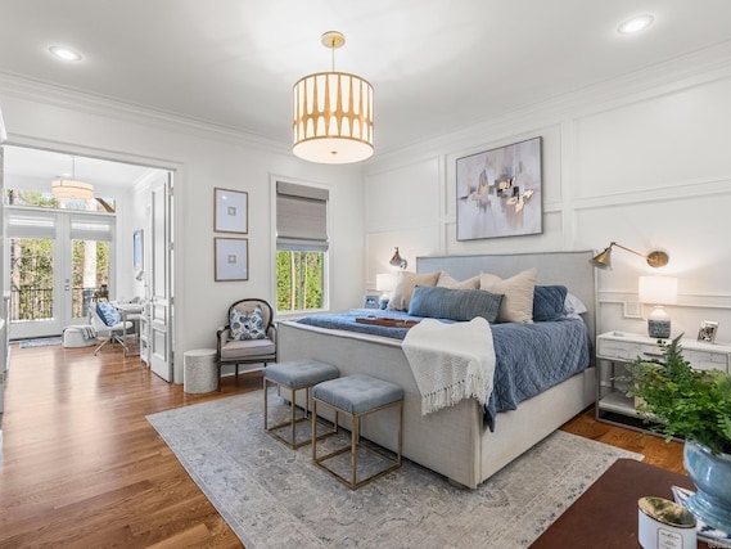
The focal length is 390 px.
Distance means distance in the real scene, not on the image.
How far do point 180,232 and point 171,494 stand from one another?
112 inches

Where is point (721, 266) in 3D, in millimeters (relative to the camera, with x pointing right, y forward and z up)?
(2710, 3080, 59)

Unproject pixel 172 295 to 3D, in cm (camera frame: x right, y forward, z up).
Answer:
(-214, 419, -23)

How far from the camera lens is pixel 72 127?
11.5 ft

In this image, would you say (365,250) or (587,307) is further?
(365,250)

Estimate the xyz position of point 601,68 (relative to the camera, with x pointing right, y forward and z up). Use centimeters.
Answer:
(199, 336, 174)

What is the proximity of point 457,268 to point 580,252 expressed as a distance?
4.15 ft

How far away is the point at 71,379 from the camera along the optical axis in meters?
4.22

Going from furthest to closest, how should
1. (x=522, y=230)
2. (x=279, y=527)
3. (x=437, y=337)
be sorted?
(x=522, y=230), (x=437, y=337), (x=279, y=527)

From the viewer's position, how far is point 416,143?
16.8 ft

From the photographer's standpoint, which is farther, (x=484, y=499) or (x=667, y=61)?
(x=667, y=61)

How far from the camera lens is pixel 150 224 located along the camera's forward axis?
503cm

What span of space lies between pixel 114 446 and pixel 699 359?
4.13 metres

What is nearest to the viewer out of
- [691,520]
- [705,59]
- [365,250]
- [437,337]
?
[691,520]

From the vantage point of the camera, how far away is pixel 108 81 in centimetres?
332

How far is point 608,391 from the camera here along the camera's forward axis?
3.57 m

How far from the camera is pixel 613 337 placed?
321 cm

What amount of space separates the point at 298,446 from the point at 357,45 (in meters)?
2.95

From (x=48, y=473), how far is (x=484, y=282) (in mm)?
3612

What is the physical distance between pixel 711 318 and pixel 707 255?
489mm

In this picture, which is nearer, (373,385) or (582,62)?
(373,385)

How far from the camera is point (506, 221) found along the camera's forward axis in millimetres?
4271

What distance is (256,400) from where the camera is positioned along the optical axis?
362 cm
